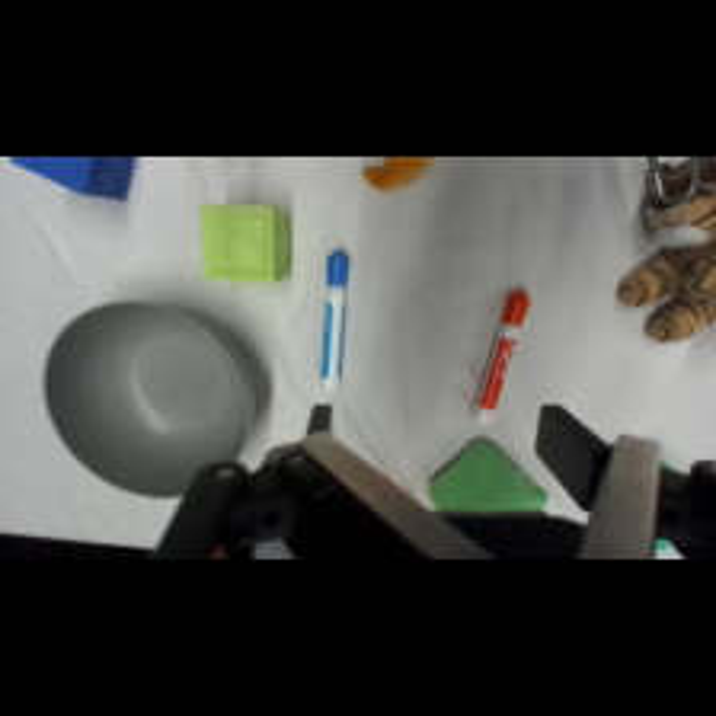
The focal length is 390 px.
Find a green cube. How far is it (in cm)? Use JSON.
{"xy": [247, 244], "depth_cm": 28.7}
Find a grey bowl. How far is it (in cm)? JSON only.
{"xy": [148, 394], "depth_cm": 37.6}
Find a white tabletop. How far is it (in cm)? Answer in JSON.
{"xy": [417, 273], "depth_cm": 33.1}
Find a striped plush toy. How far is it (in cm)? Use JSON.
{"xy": [682, 257], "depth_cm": 29.4}
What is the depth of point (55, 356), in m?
0.312
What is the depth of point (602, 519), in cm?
7.9
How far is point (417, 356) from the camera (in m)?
0.351
